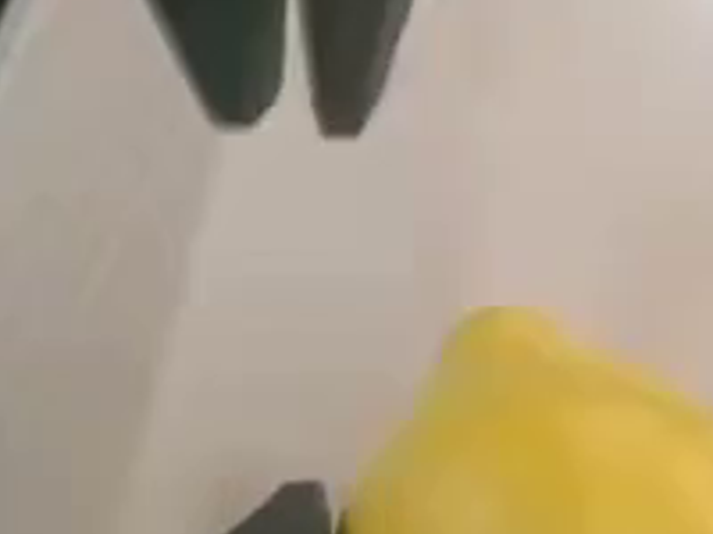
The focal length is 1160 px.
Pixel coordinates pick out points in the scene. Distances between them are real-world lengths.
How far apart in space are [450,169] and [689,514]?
0.368 ft

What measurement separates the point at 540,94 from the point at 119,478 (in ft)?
0.317

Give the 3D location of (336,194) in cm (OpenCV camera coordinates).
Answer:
(-0.3, -1.2, 19.3)

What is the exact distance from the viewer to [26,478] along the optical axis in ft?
0.547

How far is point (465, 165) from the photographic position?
196 millimetres

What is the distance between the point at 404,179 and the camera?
194 millimetres

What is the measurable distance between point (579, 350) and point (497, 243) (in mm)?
82

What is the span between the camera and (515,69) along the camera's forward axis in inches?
8.17

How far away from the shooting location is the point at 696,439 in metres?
0.096

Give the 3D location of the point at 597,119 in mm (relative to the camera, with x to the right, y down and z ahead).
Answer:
(42, -25, 201)

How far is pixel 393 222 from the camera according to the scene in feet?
0.623

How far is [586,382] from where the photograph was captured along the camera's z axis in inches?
3.96

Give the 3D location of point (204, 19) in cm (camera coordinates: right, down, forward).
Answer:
(-1.2, -1.9, 9.6)

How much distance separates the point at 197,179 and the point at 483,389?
103mm

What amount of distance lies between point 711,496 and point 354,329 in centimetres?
9.3

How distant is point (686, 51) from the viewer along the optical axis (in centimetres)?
21.0

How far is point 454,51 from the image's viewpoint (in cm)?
20.9
